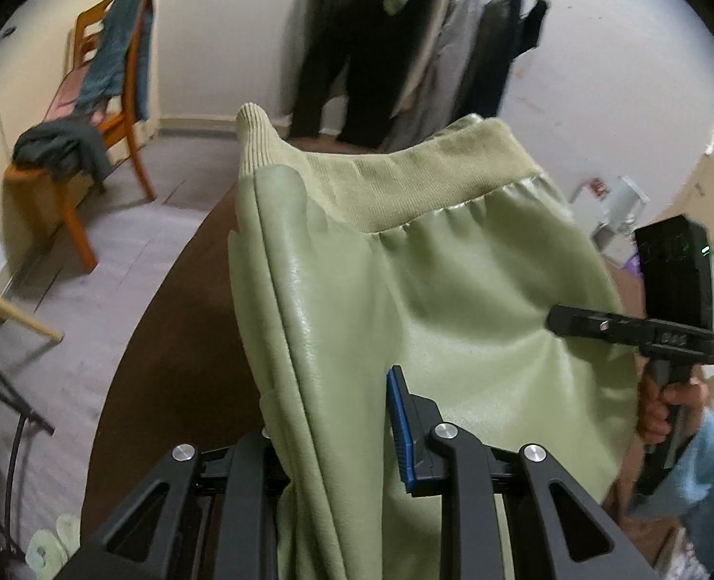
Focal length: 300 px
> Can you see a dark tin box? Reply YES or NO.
NO.
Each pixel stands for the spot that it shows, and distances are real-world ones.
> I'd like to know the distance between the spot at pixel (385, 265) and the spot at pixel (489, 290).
About 5.3 centimeters.
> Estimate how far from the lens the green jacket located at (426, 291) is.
About 13.5 centimeters.
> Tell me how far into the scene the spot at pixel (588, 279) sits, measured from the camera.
About 14.5 centimeters.
